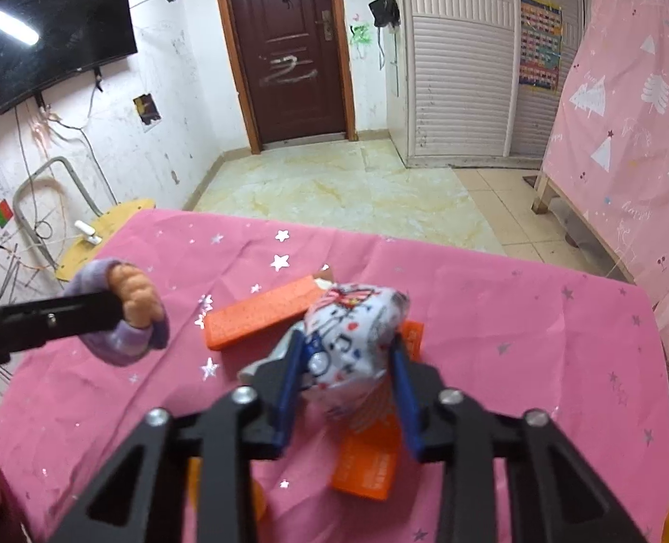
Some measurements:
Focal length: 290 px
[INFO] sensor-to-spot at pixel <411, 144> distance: 1.69 metres
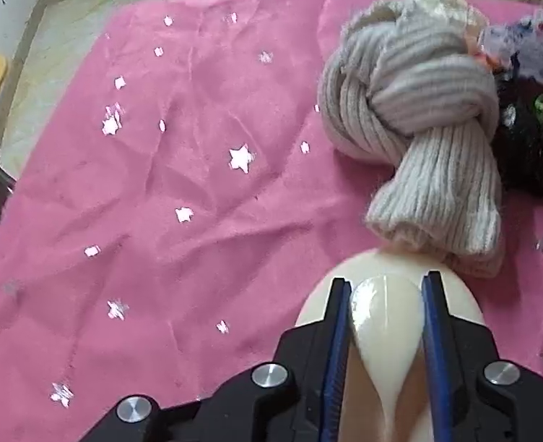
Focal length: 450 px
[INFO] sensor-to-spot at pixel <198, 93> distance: 0.25 metres
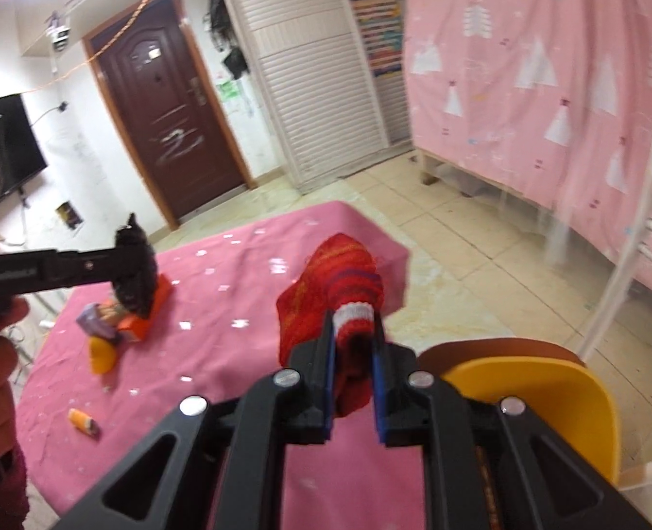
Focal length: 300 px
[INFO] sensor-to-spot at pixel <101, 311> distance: 0.27 metres
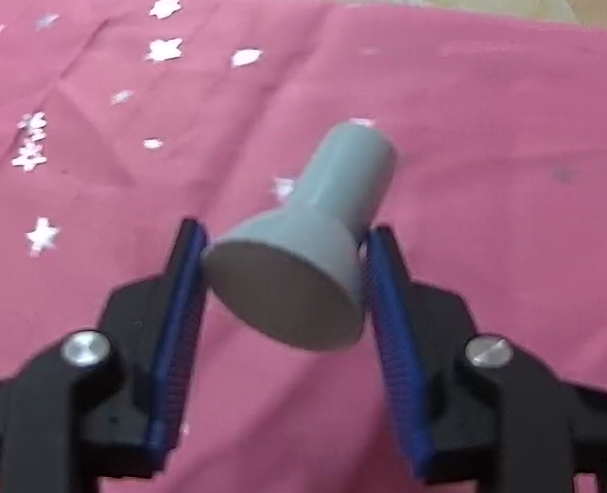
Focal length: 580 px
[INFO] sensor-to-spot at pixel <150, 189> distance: 0.19 metres
